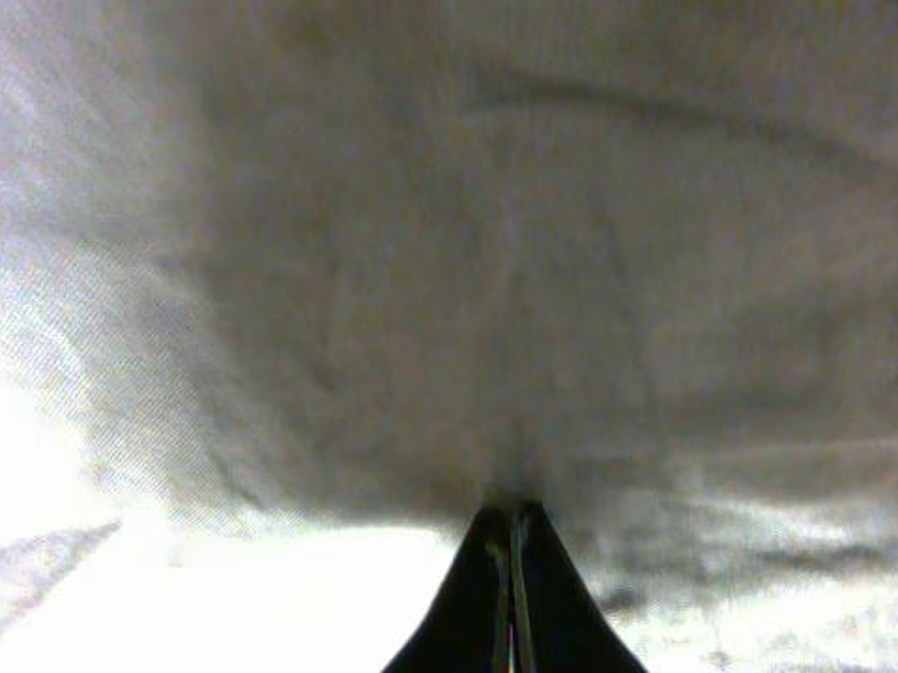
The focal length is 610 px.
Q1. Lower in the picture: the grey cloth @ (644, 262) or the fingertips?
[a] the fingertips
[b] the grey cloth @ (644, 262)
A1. [a] the fingertips

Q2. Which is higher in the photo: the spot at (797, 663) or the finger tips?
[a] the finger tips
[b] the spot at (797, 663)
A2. [a] the finger tips

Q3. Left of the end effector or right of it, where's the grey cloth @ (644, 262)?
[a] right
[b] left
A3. [a] right

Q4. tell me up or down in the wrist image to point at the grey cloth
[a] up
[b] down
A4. [a] up

